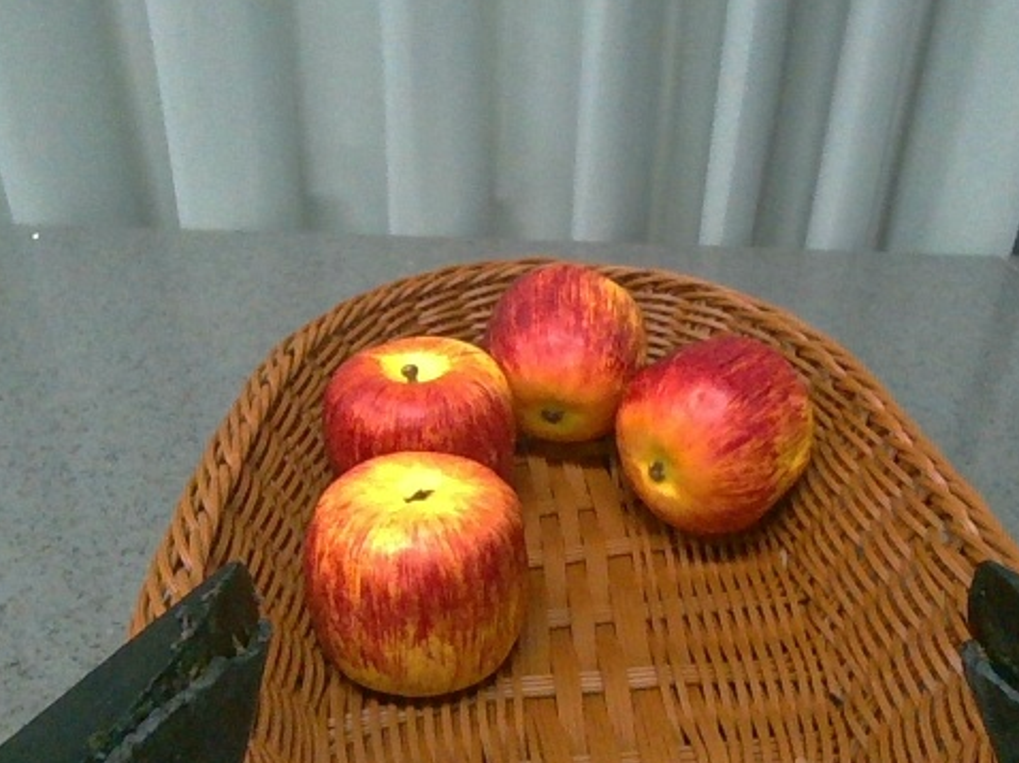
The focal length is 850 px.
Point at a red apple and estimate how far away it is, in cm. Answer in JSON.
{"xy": [568, 329], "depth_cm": 34.3}
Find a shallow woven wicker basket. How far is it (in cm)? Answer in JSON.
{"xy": [728, 715], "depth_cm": 25.6}
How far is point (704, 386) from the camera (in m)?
0.296
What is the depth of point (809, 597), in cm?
29.8
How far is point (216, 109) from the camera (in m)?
0.615
